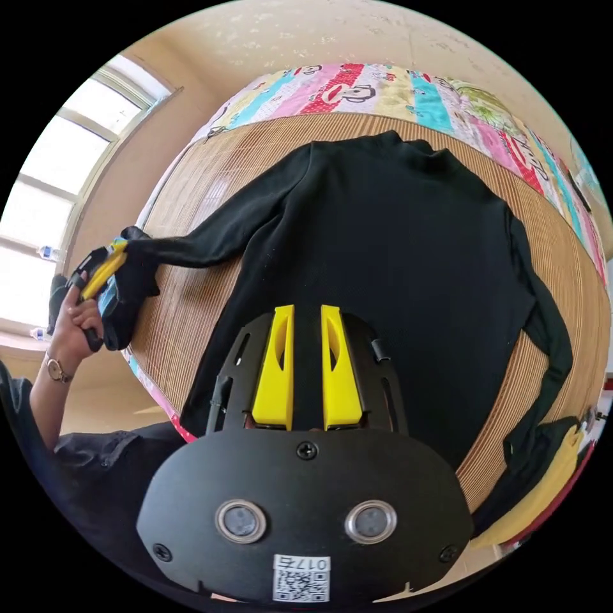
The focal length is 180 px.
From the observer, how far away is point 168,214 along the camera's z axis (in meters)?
0.46

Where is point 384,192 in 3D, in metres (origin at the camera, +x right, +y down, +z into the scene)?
(0.127, -0.196, 0.241)

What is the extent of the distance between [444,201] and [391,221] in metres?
0.11

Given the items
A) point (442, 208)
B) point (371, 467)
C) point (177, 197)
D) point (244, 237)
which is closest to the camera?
point (371, 467)

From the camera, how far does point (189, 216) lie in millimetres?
418

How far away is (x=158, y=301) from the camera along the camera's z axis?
40.7 centimetres

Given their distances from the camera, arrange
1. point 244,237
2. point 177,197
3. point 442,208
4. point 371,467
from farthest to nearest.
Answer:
point 177,197 > point 244,237 > point 442,208 > point 371,467

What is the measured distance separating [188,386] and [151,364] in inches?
7.89

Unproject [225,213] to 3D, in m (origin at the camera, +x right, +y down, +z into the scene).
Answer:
(-0.171, -0.207, 0.323)

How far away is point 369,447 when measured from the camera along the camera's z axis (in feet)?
0.14

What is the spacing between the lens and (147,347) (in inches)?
16.11

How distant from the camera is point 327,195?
0.26m

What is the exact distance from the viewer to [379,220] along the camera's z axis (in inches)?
9.37

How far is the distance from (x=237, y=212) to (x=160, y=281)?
32.1cm

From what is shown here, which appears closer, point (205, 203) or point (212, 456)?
point (212, 456)

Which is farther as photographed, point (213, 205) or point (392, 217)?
point (213, 205)

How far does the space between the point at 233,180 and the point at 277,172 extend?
17.8 cm

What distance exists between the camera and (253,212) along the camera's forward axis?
29.5cm

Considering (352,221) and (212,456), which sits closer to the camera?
(212,456)

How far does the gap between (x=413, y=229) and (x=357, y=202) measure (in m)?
0.10

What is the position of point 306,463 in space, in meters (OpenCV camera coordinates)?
(0.000, 0.043, 0.041)

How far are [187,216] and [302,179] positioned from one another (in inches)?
15.07

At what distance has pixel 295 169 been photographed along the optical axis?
0.29 m
